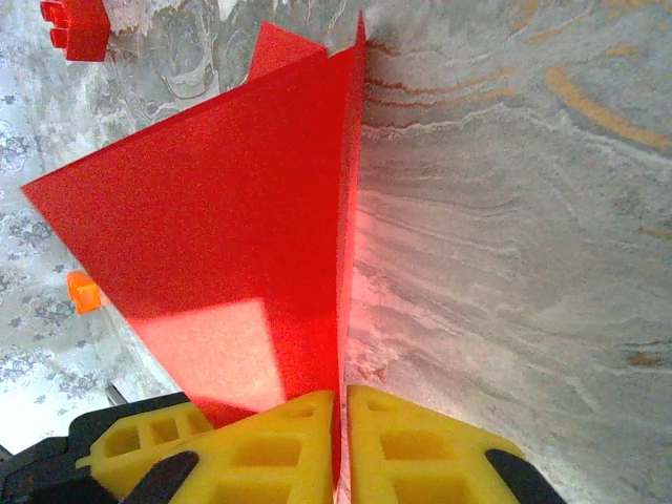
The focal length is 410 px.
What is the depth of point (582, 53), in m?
0.06
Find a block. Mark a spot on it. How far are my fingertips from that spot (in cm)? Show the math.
Where the fingertips would meet: pixel (342, 407), depth ≈ 9.3 cm
Block: pixel (75, 26), depth ≈ 20.7 cm
Forward = object depth − fingertip depth = 20.7 − 9.3 = 11.4 cm
Right of the fingertips ≈ -13.5 cm
Down from the fingertips ≈ -15.1 cm
Straight-line distance = √(forward² + right² + down²) = √(11.4² + (-13.5)² + (-15.1)²) = 23.2 cm
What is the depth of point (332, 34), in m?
0.10
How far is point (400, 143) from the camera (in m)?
0.09
